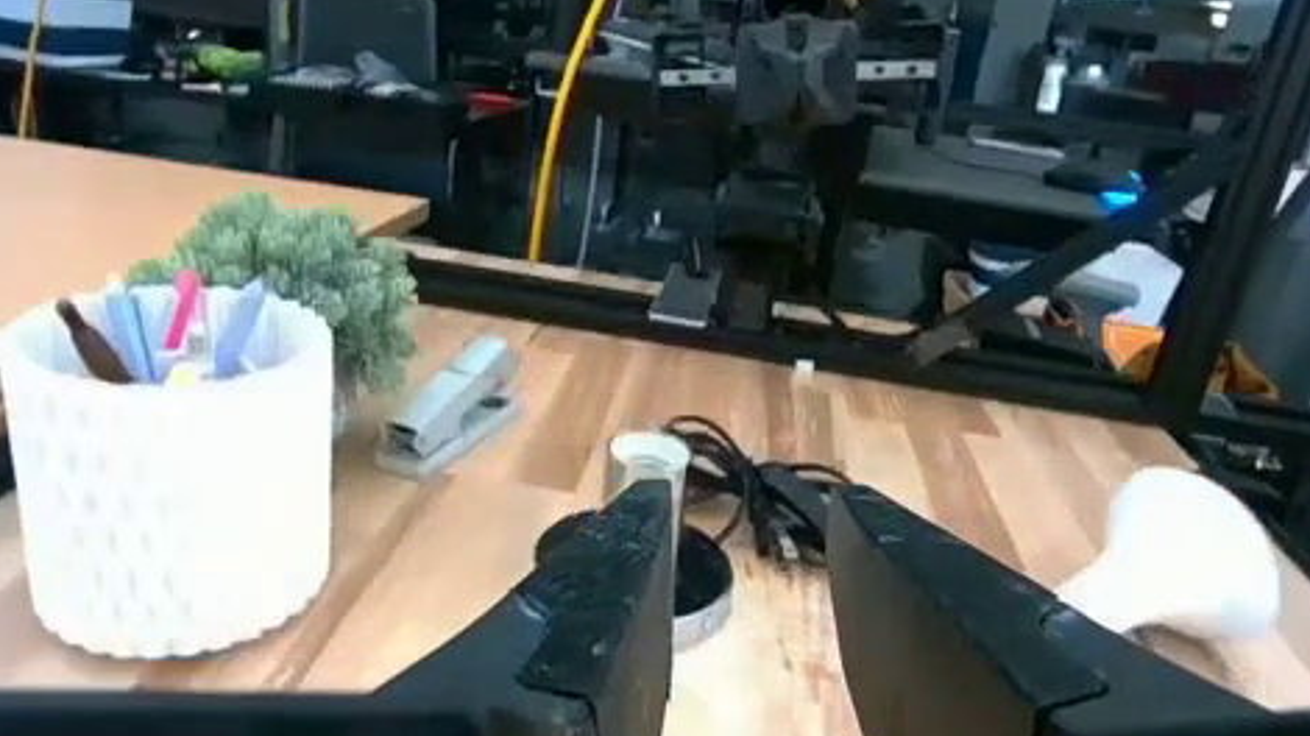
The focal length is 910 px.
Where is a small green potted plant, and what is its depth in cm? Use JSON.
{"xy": [296, 249], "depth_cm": 45.9}
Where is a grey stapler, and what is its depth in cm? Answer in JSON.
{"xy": [458, 411], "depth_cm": 54.2}
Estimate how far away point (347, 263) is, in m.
0.473
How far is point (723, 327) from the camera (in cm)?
77.4
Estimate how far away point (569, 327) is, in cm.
77.7
